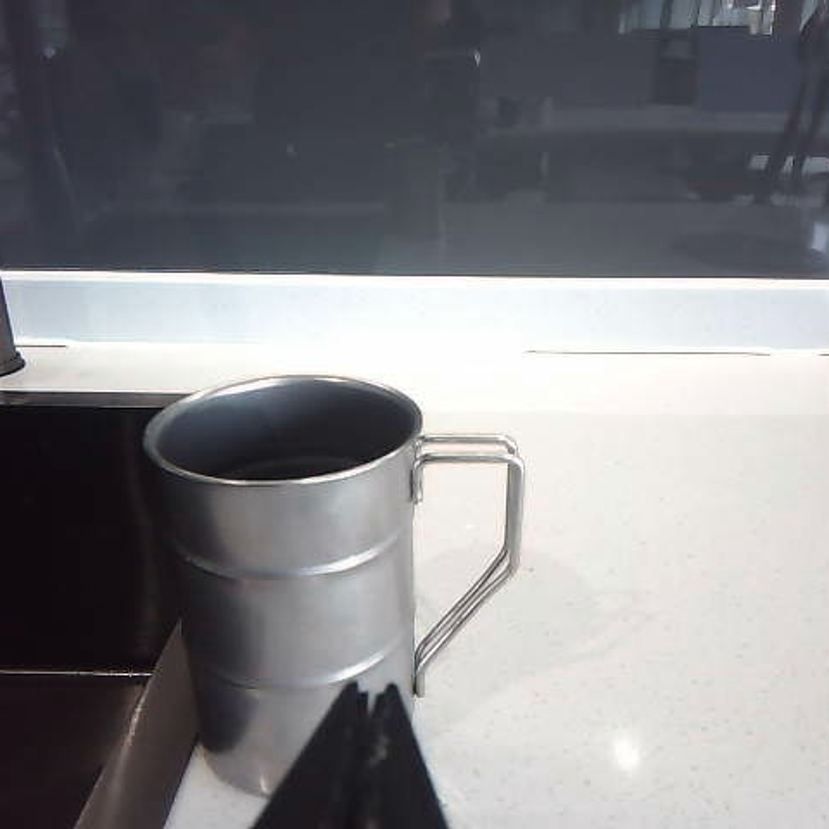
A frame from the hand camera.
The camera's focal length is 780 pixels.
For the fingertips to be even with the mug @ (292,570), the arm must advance 85 millimeters.
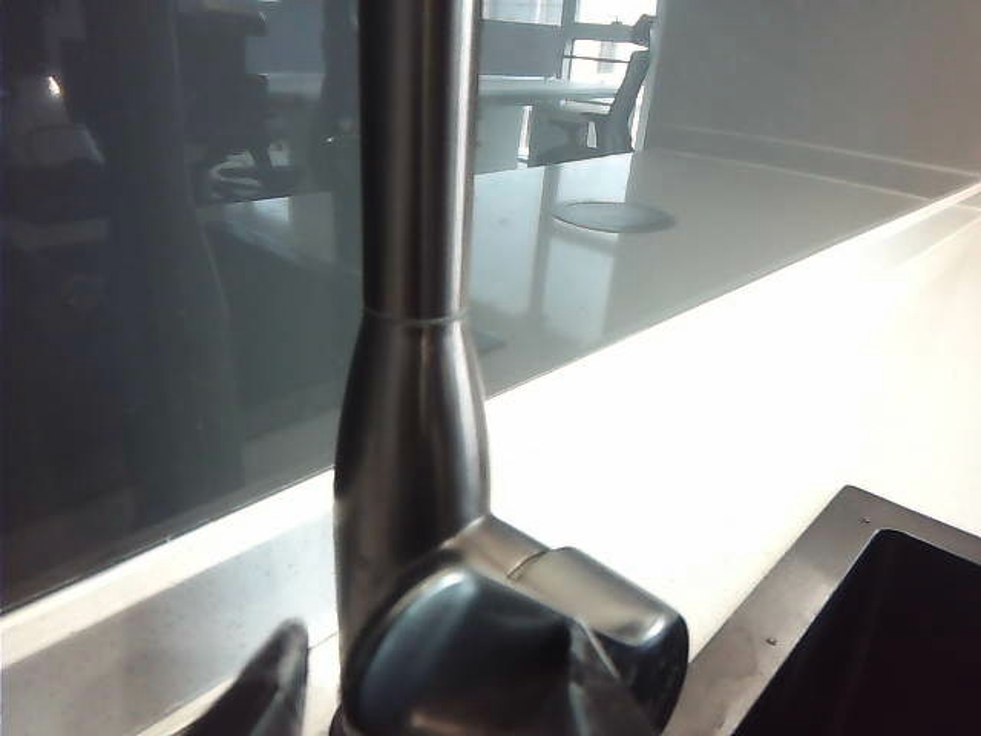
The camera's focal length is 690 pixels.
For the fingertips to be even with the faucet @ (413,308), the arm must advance 79 millimeters.
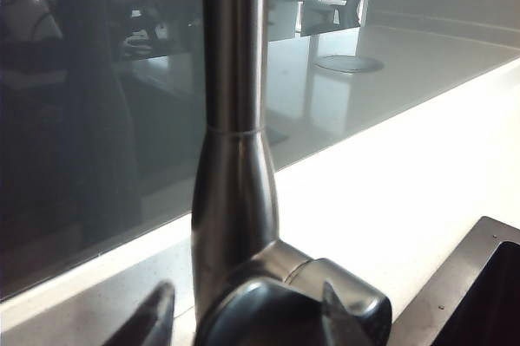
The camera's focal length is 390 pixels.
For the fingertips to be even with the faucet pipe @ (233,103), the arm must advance 78 millimeters.
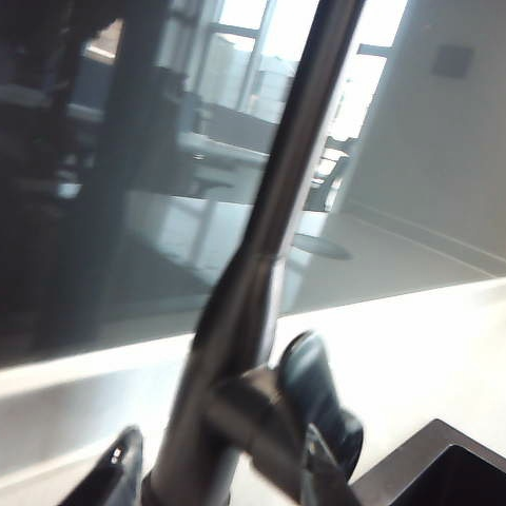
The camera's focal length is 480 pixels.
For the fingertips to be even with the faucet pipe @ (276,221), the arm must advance 138 millimeters.
